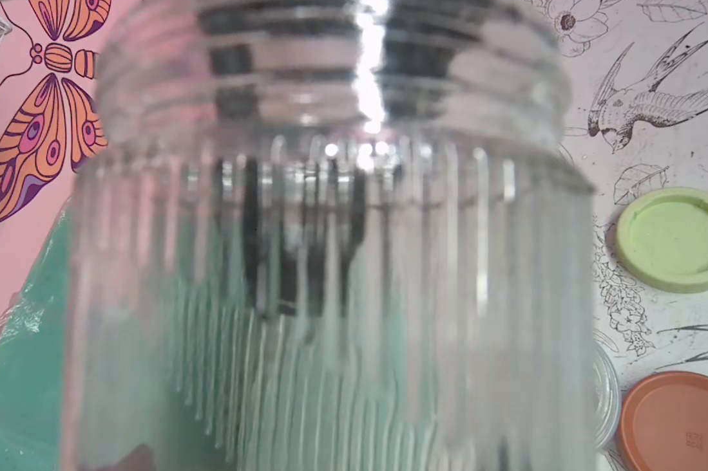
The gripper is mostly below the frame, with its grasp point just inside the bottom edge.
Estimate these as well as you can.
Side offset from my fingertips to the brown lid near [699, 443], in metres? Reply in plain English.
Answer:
0.241 meters right, more or less.
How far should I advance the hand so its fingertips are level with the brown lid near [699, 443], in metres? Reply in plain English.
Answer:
About 0.127 meters along the axis.
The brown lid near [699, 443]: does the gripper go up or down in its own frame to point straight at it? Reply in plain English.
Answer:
It's down.
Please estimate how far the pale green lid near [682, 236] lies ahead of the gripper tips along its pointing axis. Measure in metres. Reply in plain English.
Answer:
Something like 0.239 meters.
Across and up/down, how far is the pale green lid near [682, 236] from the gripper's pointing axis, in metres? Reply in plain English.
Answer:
Shift 0.283 meters right and 0.074 meters down.
